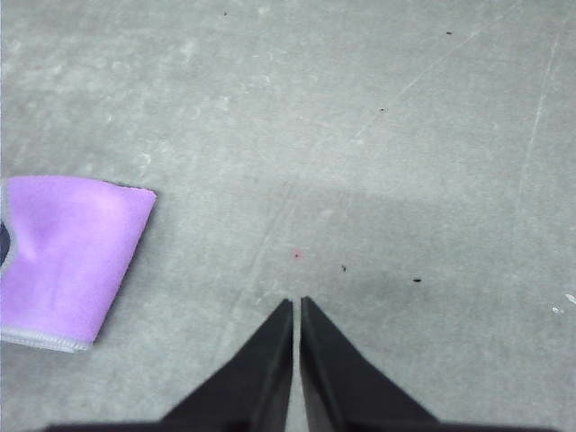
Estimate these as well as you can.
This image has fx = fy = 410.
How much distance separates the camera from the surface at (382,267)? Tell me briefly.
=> Roughly 302 millimeters.
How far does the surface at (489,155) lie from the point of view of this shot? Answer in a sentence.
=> That's 333 millimeters.
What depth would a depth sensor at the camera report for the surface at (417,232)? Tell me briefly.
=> Approximately 311 millimeters.
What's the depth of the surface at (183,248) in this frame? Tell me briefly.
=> Depth: 321 millimeters.
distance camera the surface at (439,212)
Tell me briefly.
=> 316 millimeters, roughly.
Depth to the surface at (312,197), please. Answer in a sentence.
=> That's 331 millimeters.
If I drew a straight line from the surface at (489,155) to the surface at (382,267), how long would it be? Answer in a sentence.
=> That's roughly 131 millimeters.
